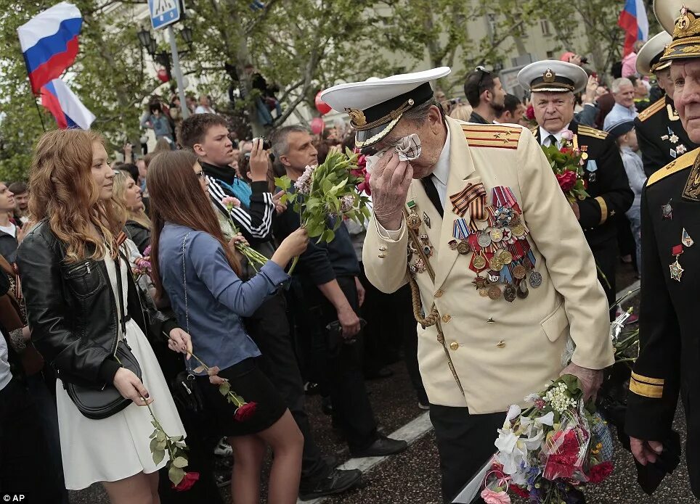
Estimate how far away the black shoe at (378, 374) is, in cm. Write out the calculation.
Edge pixels: (364, 376), (393, 372)
Real size across the line of sight ≈ 26.0 cm
Size in the image = sqrt((393 - 364)^2 + (376 - 372)^2) = 29 px
Focal length ≈ 780 px
Depth = focal length * real size / size in the image = 780 * 26.0 / 29 = 699.3 cm
